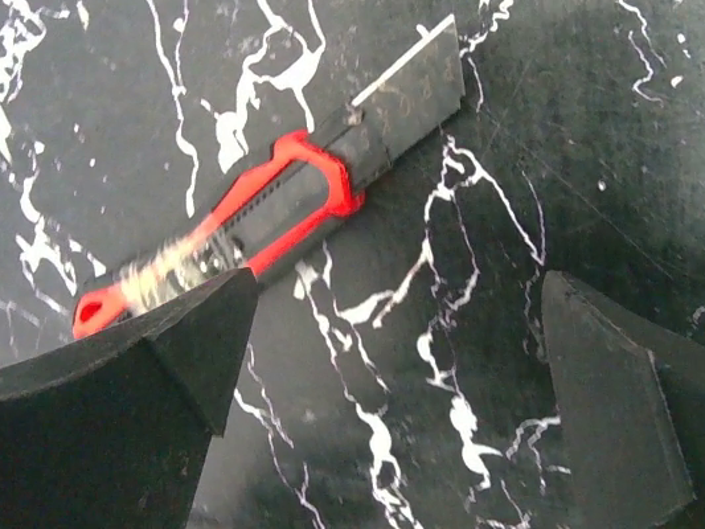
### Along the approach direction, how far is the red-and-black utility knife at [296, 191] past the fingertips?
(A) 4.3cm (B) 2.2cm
(B)

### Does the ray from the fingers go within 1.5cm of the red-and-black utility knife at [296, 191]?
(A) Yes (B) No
(B)

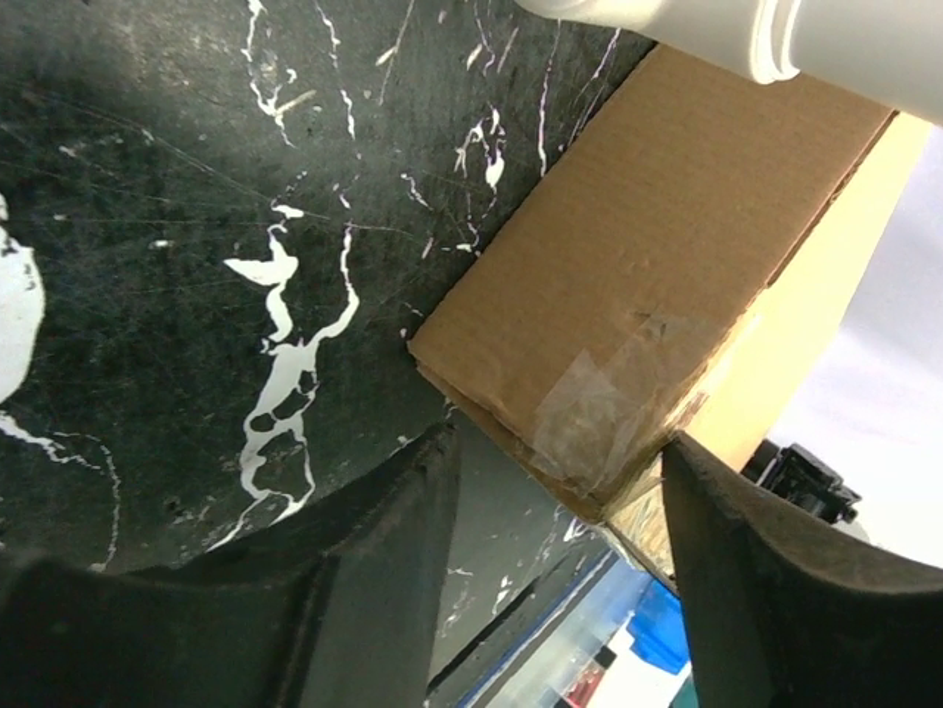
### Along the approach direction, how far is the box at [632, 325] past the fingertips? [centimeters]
1.6cm.

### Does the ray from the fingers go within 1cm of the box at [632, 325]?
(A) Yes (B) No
(B)

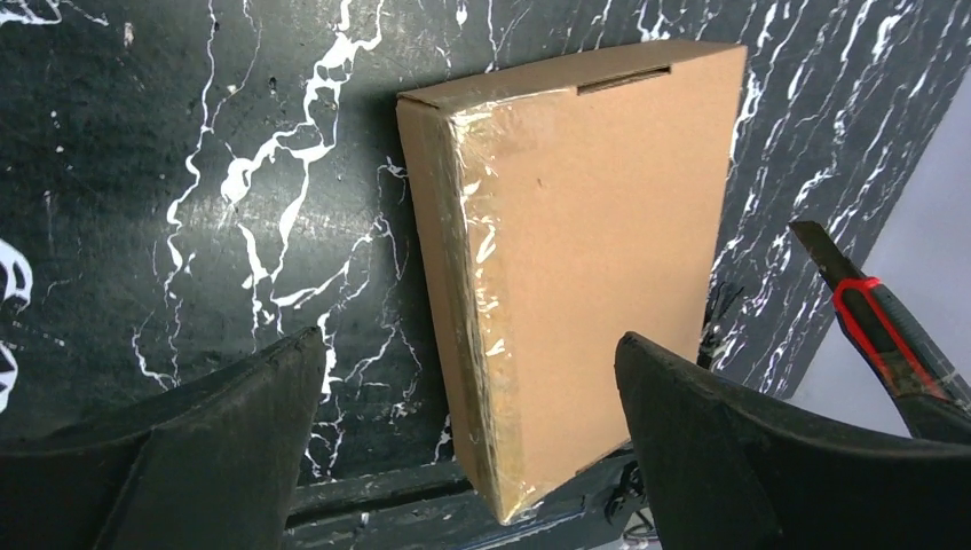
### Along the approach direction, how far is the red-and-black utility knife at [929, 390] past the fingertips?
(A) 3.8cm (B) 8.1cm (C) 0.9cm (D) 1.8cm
(A)

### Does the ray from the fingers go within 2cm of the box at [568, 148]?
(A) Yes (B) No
(B)

